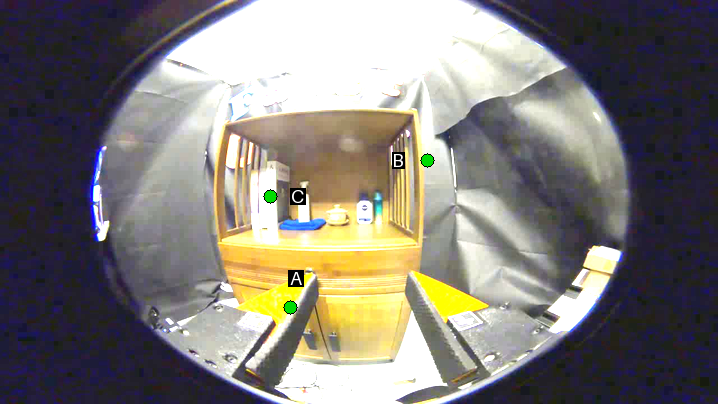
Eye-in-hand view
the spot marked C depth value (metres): 0.563
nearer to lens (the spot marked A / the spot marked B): spot marked A
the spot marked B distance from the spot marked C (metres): 0.909
